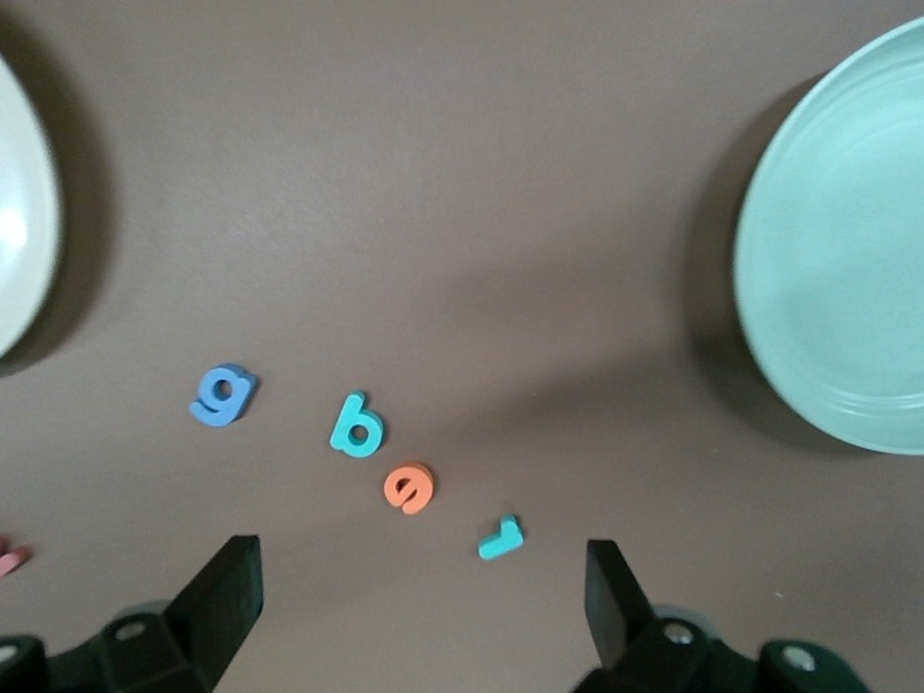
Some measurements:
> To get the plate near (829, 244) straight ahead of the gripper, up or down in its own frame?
up
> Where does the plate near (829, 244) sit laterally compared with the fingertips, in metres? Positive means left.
-0.190
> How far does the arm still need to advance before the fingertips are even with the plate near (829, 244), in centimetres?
11.7
